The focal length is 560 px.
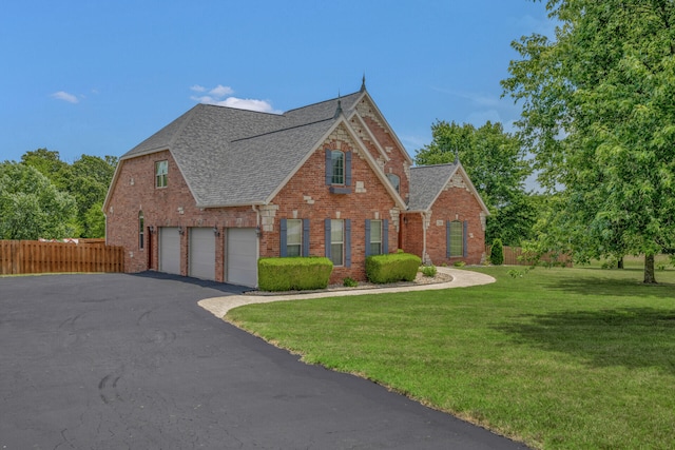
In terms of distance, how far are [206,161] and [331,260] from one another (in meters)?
8.58

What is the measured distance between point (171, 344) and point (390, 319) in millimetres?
5767

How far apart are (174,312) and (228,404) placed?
895cm

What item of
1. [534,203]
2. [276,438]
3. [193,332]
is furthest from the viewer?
[534,203]

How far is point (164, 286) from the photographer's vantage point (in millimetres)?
22641

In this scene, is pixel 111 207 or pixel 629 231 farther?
pixel 111 207

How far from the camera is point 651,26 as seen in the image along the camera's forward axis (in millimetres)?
12703

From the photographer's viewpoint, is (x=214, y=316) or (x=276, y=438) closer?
(x=276, y=438)

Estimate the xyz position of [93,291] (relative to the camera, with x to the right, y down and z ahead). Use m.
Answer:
(-9.26, 2.52, 21.17)

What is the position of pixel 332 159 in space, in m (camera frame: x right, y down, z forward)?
(-0.20, -2.73, 23.31)

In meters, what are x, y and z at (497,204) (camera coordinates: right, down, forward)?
(14.32, -1.80, 50.00)

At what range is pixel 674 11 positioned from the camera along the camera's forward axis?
41.3ft

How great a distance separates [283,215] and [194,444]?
51.7ft

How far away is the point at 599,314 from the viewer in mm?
16797

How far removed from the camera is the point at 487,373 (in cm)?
930

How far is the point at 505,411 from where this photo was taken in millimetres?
7410

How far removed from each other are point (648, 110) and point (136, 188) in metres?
27.1

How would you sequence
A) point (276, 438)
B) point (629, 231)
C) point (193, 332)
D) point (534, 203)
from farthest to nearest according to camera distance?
point (534, 203) > point (193, 332) > point (629, 231) > point (276, 438)

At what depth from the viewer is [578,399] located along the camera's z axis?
26.2 ft

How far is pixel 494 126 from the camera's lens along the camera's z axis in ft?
182

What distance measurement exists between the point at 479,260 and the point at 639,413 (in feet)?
103

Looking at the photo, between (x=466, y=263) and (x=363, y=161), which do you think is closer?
(x=363, y=161)

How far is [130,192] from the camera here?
32062 mm
